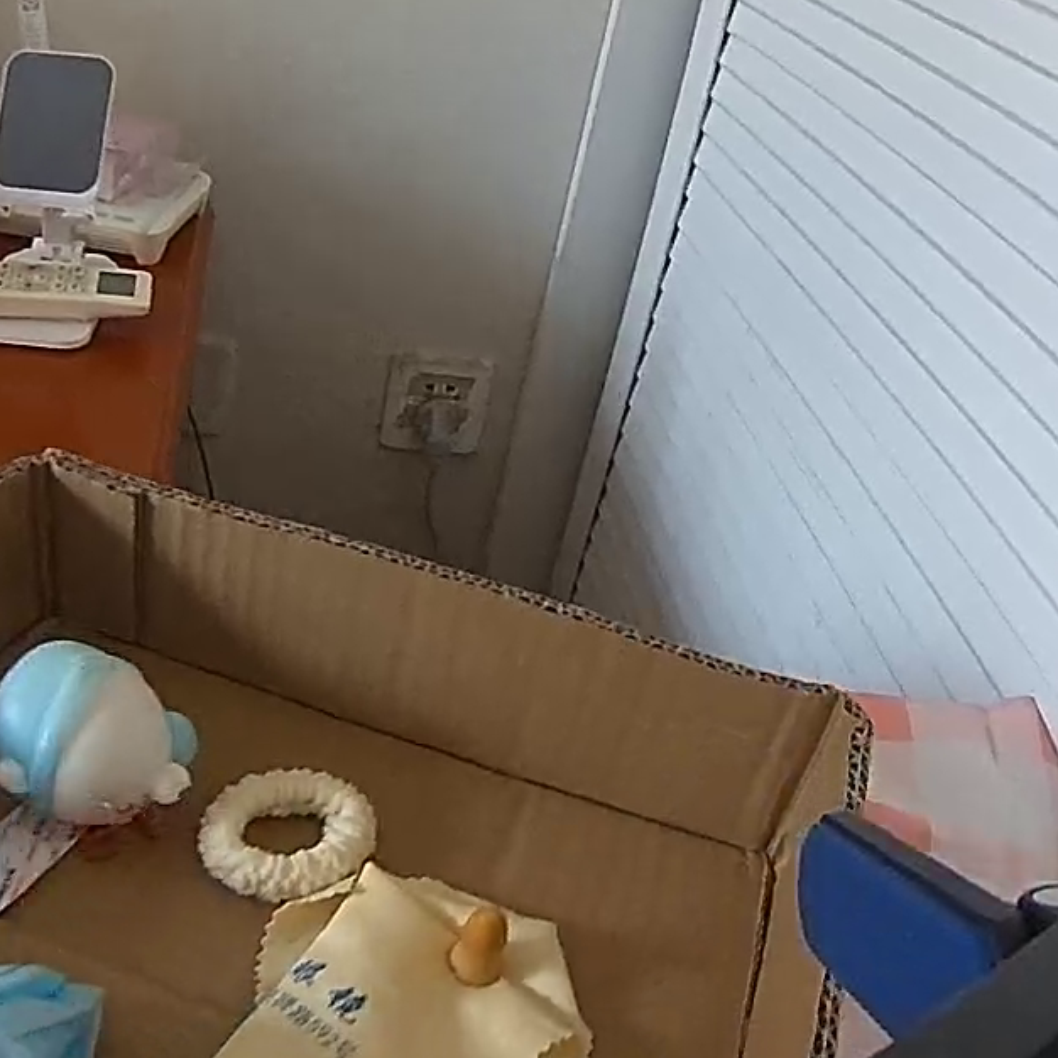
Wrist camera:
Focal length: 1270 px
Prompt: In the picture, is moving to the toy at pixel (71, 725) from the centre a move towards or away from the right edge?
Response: away from

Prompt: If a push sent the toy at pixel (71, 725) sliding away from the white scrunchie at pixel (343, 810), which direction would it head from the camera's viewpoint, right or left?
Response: left

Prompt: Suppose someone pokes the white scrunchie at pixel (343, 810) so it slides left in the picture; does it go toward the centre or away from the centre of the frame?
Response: away from the centre

